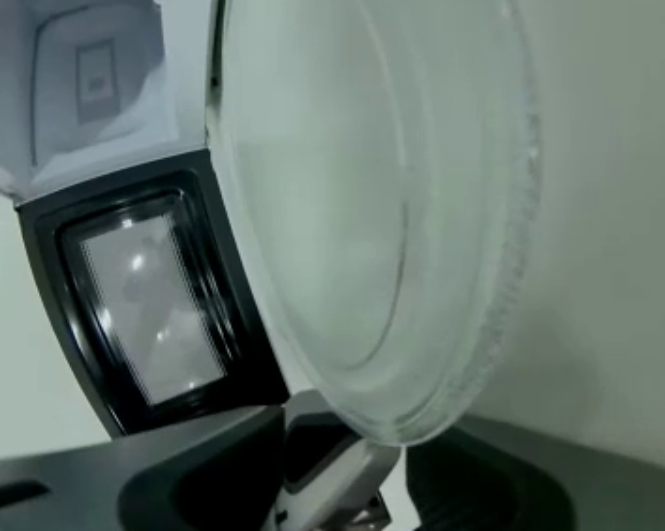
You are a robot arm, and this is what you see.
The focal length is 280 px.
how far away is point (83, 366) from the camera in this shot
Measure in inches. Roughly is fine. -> 10 inches
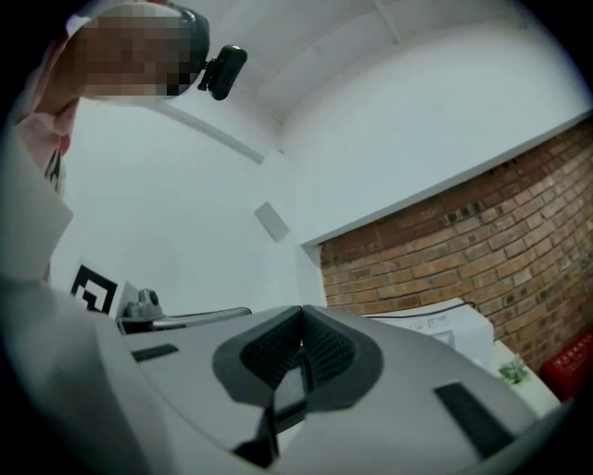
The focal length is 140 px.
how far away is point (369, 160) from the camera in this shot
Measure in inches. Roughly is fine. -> 24 inches
